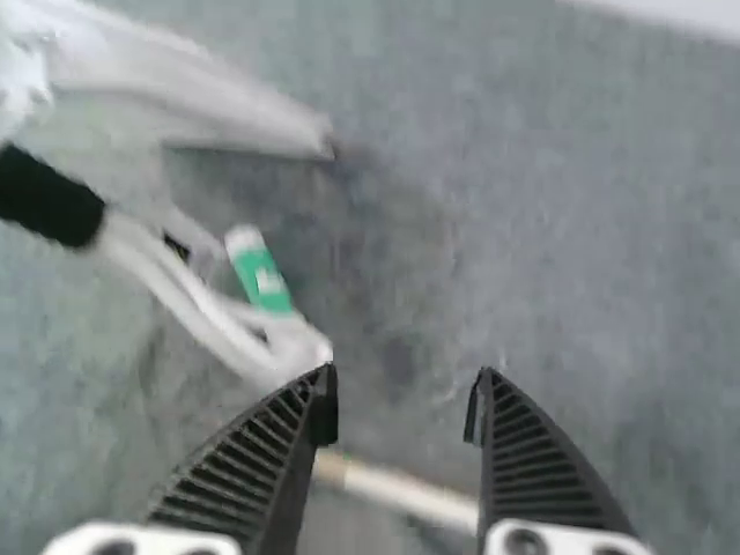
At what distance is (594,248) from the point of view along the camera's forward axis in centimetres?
27.3

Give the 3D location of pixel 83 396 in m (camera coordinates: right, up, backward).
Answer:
(-0.146, -0.058, -0.258)

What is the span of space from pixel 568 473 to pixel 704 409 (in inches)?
7.30

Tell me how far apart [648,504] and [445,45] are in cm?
29.1

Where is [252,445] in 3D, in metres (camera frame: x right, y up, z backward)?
(-0.025, -0.032, -0.100)

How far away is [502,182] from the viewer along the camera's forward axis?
0.296m

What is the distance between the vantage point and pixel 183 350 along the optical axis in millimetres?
265

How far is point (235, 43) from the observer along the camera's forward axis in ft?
1.212

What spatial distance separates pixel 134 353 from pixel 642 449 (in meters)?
0.245

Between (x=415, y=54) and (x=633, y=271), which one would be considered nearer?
(x=633, y=271)

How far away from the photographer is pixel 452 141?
1.025 ft

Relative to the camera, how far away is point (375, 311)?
0.873 ft

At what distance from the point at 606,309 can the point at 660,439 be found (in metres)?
0.063

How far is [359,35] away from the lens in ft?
1.186

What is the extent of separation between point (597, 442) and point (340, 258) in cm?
15.3

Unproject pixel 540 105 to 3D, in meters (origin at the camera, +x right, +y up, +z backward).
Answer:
(0.098, 0.106, -0.320)

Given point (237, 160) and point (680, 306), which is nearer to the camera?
point (680, 306)

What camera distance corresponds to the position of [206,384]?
0.844 feet

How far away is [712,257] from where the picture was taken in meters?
0.266

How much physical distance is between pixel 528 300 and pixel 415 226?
0.238ft

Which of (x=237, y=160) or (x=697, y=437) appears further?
(x=237, y=160)
